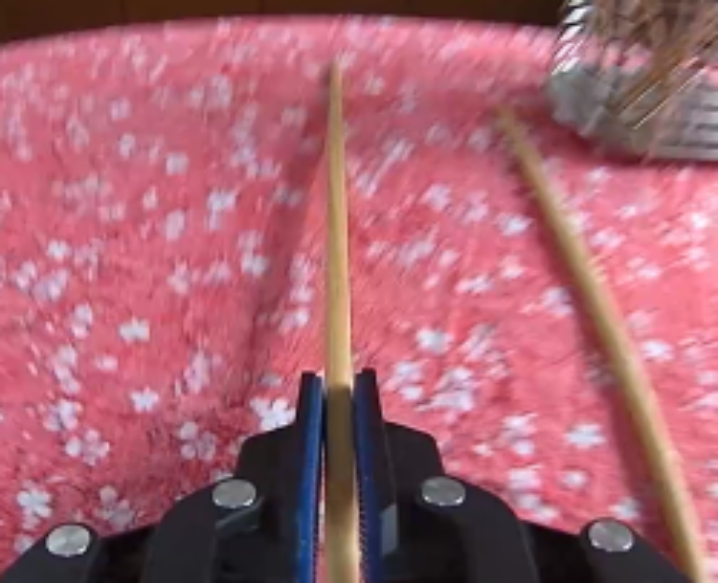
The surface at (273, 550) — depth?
I'd estimate 7 centimetres.
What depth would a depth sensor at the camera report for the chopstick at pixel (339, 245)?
It's 16 centimetres away.
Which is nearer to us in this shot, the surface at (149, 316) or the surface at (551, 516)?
The surface at (551, 516) is nearer.
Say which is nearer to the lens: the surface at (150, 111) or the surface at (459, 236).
Going with the surface at (459, 236).
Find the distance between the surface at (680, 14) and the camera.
That's 19 centimetres.
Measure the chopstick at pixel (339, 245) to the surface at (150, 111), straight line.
About 15 centimetres.
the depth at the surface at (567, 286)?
Roughly 18 centimetres from the viewpoint.
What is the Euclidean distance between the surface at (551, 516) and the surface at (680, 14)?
I get 21 centimetres.
